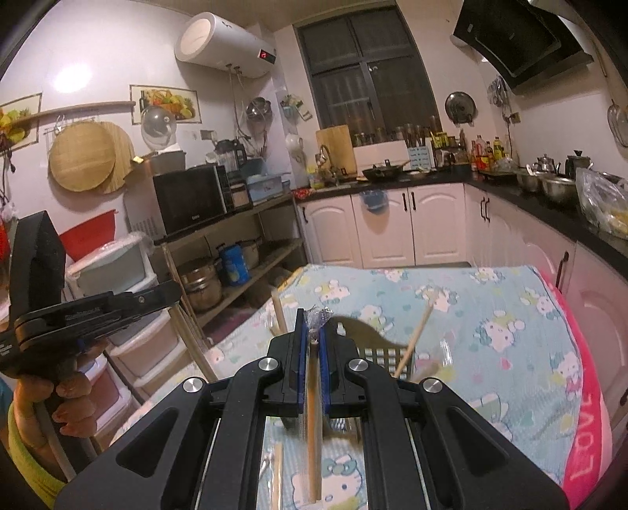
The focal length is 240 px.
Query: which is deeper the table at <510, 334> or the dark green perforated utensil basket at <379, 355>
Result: the table
